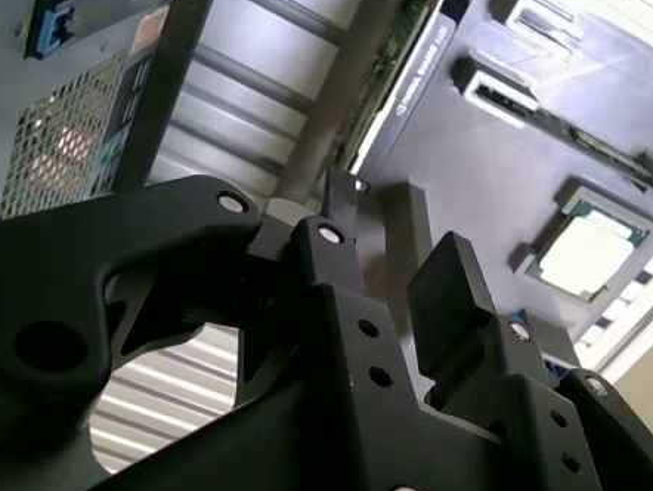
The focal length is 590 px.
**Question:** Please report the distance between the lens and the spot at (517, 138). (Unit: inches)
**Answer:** 11.8 inches.

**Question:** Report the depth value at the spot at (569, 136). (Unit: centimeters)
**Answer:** I'd estimate 29.4 centimeters.

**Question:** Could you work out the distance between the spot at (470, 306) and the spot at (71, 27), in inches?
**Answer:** Around 5.3 inches, point to point.

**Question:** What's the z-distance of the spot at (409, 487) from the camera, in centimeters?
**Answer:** That's 6.3 centimeters.

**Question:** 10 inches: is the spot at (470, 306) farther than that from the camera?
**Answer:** no

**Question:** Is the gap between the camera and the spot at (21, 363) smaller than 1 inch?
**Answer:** no

